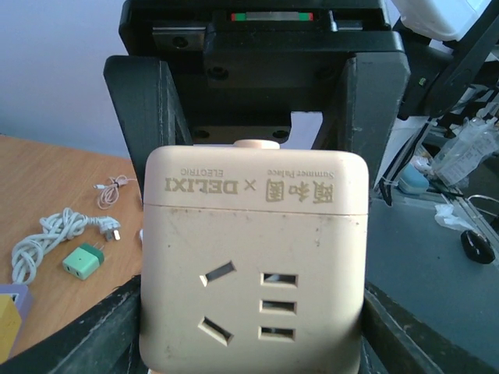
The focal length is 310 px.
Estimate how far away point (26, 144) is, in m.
0.678
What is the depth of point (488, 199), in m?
0.915
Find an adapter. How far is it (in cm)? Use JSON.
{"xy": [255, 233], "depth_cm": 7.2}
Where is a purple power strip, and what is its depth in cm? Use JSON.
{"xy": [19, 294], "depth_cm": 39.7}
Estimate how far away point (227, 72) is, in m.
0.112
